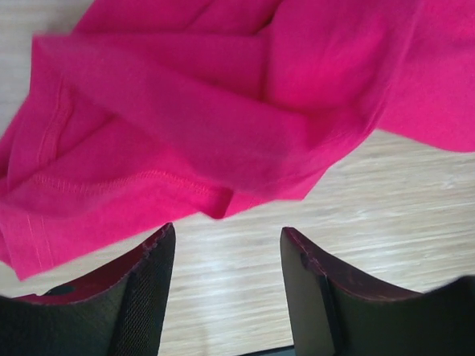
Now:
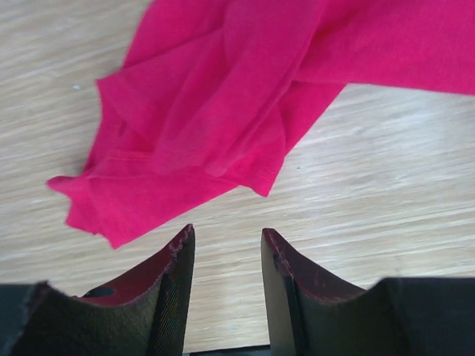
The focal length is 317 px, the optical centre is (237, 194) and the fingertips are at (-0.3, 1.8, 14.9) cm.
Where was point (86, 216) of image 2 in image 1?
out of view
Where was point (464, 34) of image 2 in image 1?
[458, 99]
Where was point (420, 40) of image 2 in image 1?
[427, 96]
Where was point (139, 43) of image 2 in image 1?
[106, 8]
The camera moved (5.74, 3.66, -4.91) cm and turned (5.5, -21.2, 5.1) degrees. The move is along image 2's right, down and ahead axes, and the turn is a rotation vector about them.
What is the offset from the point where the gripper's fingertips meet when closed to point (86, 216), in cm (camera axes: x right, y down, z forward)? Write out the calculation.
Same point in image 1: out of view, so can't triangulate
Depth by eye ≈ 26.6 cm
Right of the camera = (x - centre x) · depth / focal length = (86 - 237) · 26.6 / 317 = -12.7 cm
Down from the camera = (y - centre y) · depth / focal length = (216 - 194) · 26.6 / 317 = 1.8 cm
From the fingertips = (right, down, depth) - fingertips = (-12.7, 1.8, 26.6) - (-0.3, 1.8, 14.9) = (-12.4, 0.0, 11.7) cm
Between the fingers? no
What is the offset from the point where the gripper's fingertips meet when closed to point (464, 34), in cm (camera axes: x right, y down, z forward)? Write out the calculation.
Same point in image 1: (458, 99)
Lens distortion: small
With the camera's turn undone = (458, 99) rotated by (-5.5, 21.2, -5.1) degrees = (678, 64)
Parallax in x = 678 - 464 = 214 px
Pixels from centre = 678 - 237 = 441 px
Depth = (focal length · move right - pixels from centre · move ahead) / parallax = (317 · 5.74 - 441 · (-4.91)) / 214 = (1819.58 - (-2165.31)) / 214 = 3984.89 / 214 = 18.6 cm
Right of the camera ≈ 13.5 cm
Down from the camera ≈ -9.5 cm
From the fingertips = (right, down, depth) - fingertips = (13.5, -9.5, 18.6) - (-0.3, 1.8, 14.9) = (13.8, -11.3, 3.7) cm
Between the fingers? no
